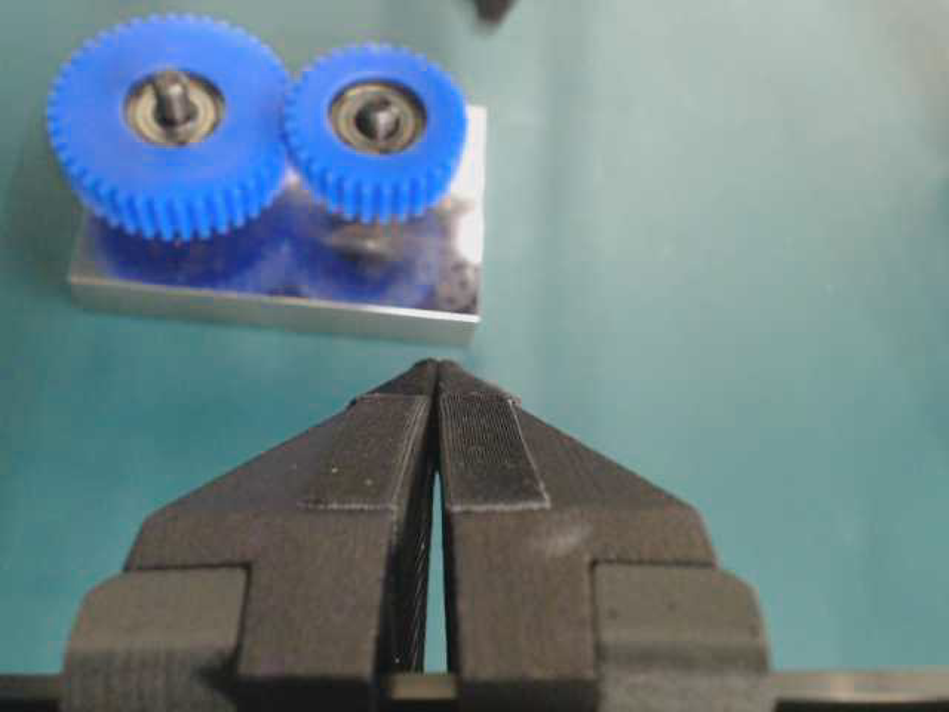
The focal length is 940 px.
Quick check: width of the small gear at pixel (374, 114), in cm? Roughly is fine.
About 6 cm across.

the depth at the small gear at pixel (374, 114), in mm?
It's roughly 323 mm from the lens.

